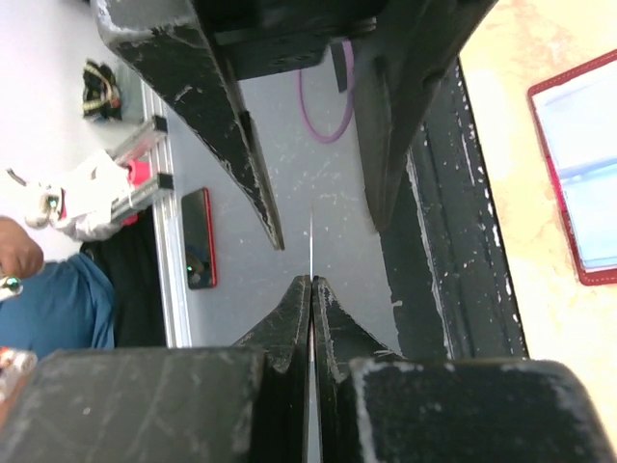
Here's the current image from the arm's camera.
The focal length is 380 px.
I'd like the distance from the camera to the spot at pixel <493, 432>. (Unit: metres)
About 0.029 metres.
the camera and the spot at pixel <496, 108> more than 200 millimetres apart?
Yes.
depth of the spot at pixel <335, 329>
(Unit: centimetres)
About 9.0 centimetres.
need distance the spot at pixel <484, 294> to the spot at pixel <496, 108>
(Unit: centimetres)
About 15.8 centimetres.
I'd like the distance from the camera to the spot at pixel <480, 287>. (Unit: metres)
About 0.323 metres.
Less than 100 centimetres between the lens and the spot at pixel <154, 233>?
Yes.
